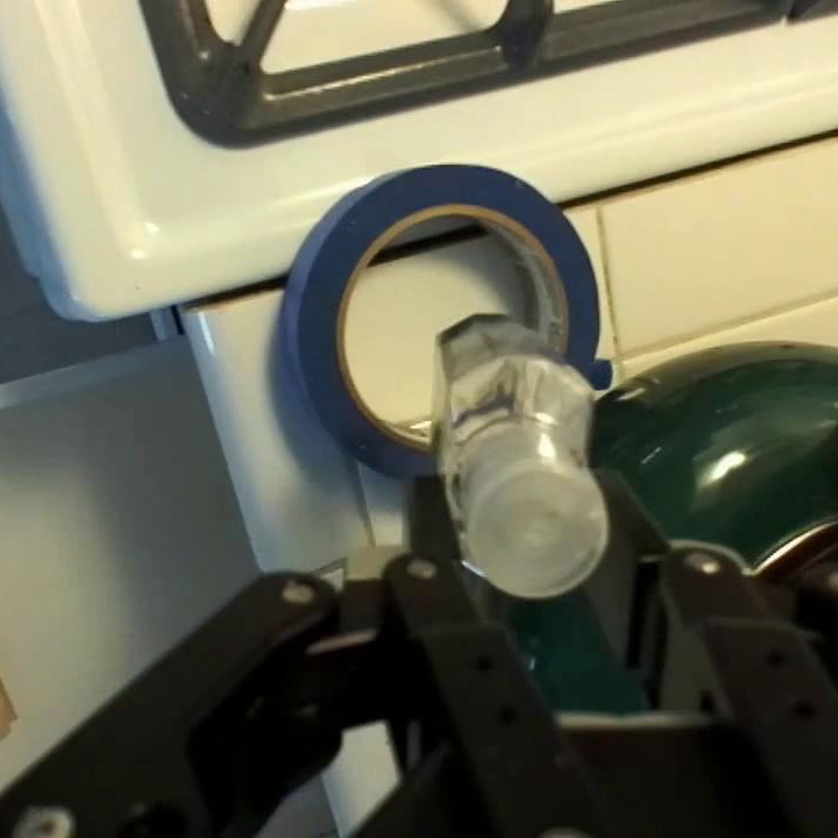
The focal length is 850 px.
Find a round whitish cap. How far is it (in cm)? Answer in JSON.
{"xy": [532, 528], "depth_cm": 15.1}
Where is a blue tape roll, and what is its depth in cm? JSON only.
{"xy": [321, 303], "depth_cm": 26.9}
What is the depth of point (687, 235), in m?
0.324
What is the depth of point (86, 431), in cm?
45.6
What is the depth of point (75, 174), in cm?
26.2
